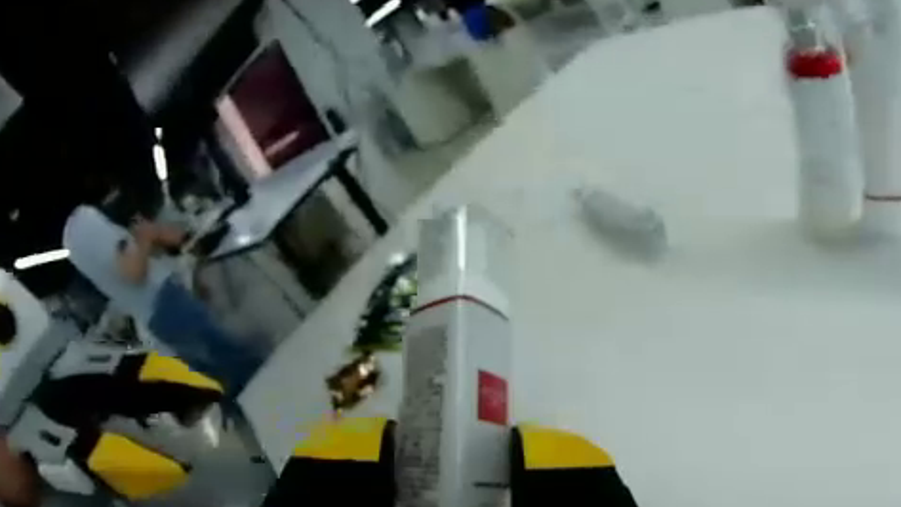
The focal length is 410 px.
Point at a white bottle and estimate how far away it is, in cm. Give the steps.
Position in the image: (456, 334)
Endpoints: (402, 388), (509, 393)
Size in pixels = √((509 − 402)² + (393 − 388)²) = 107 px
True size ≈ 3.0 cm
Depth = focal length × true size / size in pixels = 410 × 3.0 / 107 = 11.5 cm
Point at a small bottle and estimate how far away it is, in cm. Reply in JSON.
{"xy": [623, 220], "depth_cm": 29.8}
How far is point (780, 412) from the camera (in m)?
0.141
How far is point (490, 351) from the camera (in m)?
0.113
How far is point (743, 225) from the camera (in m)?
0.251
